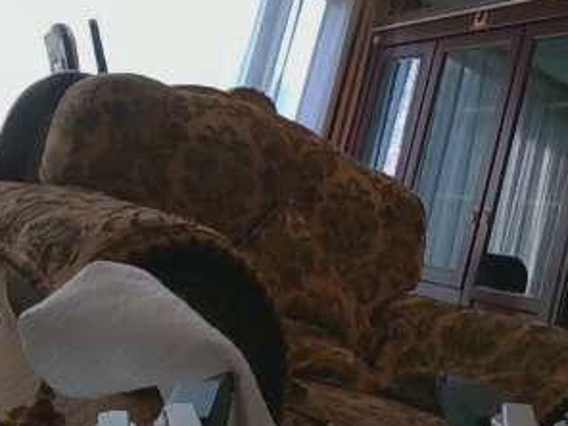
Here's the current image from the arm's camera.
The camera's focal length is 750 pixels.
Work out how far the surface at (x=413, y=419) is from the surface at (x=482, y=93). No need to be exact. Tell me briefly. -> Straight line: 7 feet.
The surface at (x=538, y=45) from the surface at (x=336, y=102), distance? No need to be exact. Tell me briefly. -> My estimate is 4 feet.
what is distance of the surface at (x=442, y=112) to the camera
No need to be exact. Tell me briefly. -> Estimated at 11 feet.
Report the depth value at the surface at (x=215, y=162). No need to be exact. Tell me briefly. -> 5 feet from the camera.
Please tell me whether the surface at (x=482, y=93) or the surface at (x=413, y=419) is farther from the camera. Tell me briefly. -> The surface at (x=482, y=93), by depth.
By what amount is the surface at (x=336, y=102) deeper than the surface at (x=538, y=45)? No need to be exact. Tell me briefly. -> The surface at (x=336, y=102) sits 3 feet further back.
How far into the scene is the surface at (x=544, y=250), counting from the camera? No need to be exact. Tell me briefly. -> Roughly 9 feet from the viewpoint.
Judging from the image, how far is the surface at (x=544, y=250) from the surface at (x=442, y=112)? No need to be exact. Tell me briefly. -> ~3 feet
